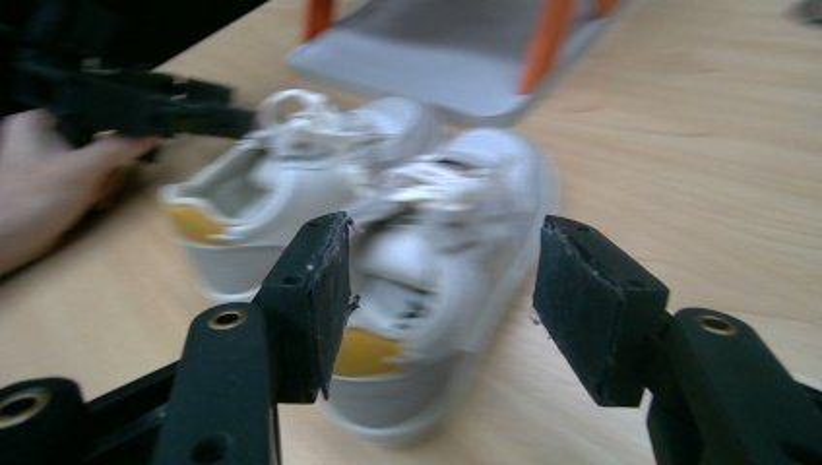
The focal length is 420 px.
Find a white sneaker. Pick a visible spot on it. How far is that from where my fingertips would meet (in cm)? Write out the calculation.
Where the fingertips would meet: at (443, 264), depth ≈ 11.2 cm
White sneaker: at (303, 163), depth ≈ 19.1 cm
Forward = object depth − fingertip depth = 19.1 − 11.2 = 7.9 cm
Right of the fingertips ≈ -5.7 cm
Down from the fingertips ≈ -4.0 cm
Straight-line distance = √(forward² + right² + down²) = √(7.9² + (-5.7)² + (-4.0)²) = 10.5 cm
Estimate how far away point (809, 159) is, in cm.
20.1
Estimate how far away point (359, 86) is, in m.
0.328
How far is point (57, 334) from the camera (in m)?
0.234
